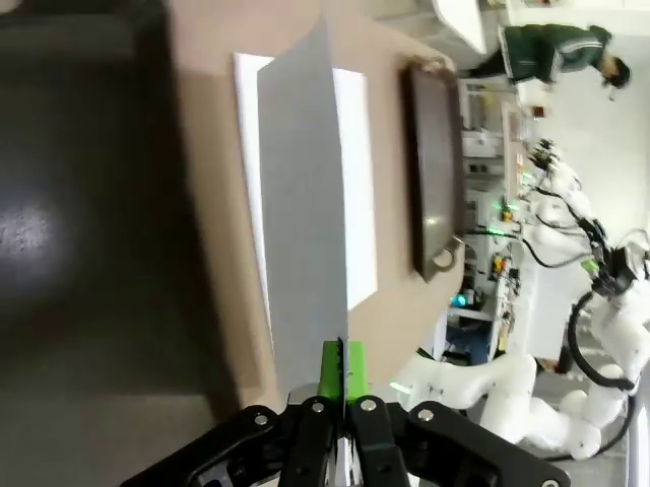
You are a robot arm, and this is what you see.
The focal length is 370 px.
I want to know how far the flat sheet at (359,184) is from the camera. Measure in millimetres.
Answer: 463
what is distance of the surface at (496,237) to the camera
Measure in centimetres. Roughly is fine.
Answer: 217
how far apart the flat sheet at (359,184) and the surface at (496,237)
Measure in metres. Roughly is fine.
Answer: 1.99
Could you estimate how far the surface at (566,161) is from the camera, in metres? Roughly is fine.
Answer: 4.16
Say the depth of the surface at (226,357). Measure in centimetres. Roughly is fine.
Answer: 30
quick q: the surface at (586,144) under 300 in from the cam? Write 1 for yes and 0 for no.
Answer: 1
